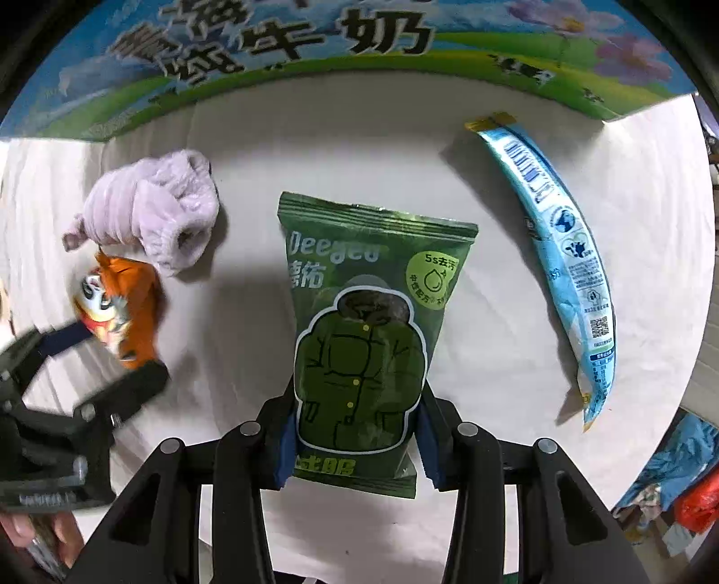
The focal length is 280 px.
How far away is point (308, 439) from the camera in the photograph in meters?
0.084

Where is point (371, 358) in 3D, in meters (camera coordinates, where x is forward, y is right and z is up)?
(0.079, 0.003, -0.016)

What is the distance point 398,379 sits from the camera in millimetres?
81

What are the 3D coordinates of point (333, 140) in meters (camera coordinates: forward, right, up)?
(0.109, -0.013, 0.072)

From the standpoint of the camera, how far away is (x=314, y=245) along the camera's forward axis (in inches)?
2.93

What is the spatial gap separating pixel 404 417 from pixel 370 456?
0.019m

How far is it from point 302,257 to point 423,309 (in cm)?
3.7

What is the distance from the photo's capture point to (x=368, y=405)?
0.082m

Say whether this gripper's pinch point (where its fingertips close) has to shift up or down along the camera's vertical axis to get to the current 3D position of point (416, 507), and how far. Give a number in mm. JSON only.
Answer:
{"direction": "down", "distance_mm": 83}

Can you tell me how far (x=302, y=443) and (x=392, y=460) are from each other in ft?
0.105

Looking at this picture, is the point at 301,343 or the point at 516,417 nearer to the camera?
the point at 301,343

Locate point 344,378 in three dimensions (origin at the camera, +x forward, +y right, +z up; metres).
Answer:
(0.080, -0.005, -0.022)

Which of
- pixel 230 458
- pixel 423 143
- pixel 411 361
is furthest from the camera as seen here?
pixel 423 143

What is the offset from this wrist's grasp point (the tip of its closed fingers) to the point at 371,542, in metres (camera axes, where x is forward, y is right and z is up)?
(0.007, 0.005, -0.125)

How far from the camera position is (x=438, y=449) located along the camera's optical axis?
67 millimetres

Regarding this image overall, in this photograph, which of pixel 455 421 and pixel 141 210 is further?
pixel 141 210

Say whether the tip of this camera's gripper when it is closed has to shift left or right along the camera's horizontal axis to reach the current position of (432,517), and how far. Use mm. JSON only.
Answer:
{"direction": "right", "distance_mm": 42}

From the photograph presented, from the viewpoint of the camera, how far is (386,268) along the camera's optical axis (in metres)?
0.075

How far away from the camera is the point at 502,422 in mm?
121

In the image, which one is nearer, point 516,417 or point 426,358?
point 426,358

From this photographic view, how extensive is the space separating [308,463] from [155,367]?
0.230 ft

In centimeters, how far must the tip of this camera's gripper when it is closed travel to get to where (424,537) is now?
12.4

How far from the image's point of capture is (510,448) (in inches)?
2.61

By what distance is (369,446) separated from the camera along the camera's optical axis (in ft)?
0.277

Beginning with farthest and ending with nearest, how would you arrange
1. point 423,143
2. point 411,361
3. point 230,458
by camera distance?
point 423,143 > point 411,361 > point 230,458

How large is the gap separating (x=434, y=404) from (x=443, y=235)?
0.174ft
